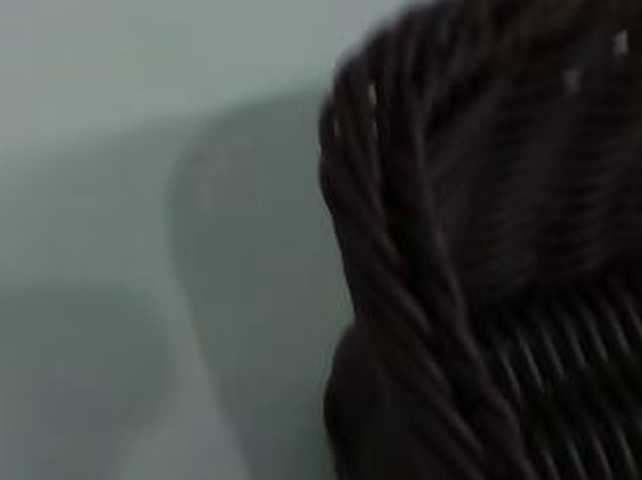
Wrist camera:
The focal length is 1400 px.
What's the distance between the spot at pixel (199,220) and the spot at pixel (109,42)?
A: 4.6 centimetres B: 3.2 centimetres C: 6.4 centimetres
Answer:
C
I'd like the distance from the camera to the spot at pixel (26,317).
A: 37.0 centimetres B: 77.2 centimetres C: 8.5 centimetres D: 17.8 centimetres
Answer:
A
The spot at pixel (77,15) from the spot at pixel (26,317), distance?
A: 17.9 centimetres B: 10.2 centimetres C: 55.5 centimetres D: 31.5 centimetres
Answer:
B
How far back from the lens is the spot at pixel (262,245)?
A: 152.2 centimetres B: 62.2 centimetres C: 39.8 centimetres D: 97.3 centimetres
Answer:
C
which is nearer, the spot at pixel (109,42) or the spot at pixel (70,428)
A: the spot at pixel (70,428) B: the spot at pixel (109,42)
Answer:
A
Where along the depth axis is the spot at pixel (137,273), counting from the camera?
A: 79.0 centimetres B: 38.6 centimetres
Answer:
B
Let me check the distance from the spot at pixel (70,428) to the spot at pixel (262,245).
A: 3.9 centimetres B: 7.7 centimetres
Answer:
B
Could you estimate how far the spot at pixel (77,15) is from the camera?
A: 88.4 centimetres B: 186.0 centimetres C: 391.3 centimetres D: 42.0 centimetres
Answer:
D
